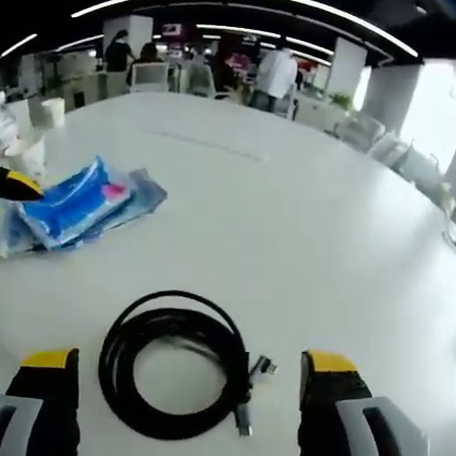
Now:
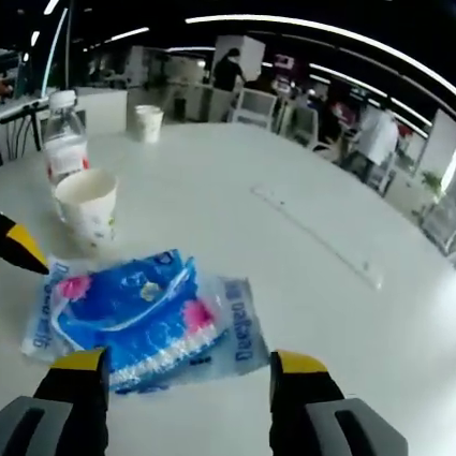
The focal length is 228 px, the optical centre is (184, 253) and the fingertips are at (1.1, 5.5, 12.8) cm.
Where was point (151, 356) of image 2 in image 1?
[85, 219]
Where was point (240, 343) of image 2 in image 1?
[146, 197]
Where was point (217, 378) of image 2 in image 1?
[133, 218]
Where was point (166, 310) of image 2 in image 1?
[90, 191]
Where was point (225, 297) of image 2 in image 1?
[129, 178]
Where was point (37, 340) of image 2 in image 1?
[9, 242]
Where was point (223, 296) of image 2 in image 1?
[128, 178]
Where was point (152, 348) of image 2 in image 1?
[85, 213]
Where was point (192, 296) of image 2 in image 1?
[107, 182]
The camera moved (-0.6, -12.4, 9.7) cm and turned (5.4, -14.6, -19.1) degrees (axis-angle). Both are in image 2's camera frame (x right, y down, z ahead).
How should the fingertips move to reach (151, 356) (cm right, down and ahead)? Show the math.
In image 1: (85, 219)
Lens distortion: too large to triangulate
Estimated depth ≈ 16.8 cm
Right of the camera ≈ -2.6 cm
Down from the camera ≈ 8.3 cm
From the fingertips = (right, down, depth) − fingertips = (-2.6, 8.3, 16.8) − (1.1, 5.5, 12.8) = (-3.7, 2.8, 4.0) cm
If I closed now, would that point be between the fingertips? no
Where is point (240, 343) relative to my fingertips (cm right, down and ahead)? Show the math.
In image 1: (146, 197)
Lens distortion: too large to triangulate
Estimated depth ≈ 18.3 cm
Right of the camera ≈ 4.9 cm
Down from the camera ≈ 7.9 cm
From the fingertips = (right, down, depth) − fingertips = (4.9, 7.9, 18.3) − (1.1, 5.5, 12.8) = (3.8, 2.4, 5.5) cm
If I closed now, would that point be between the fingertips? no
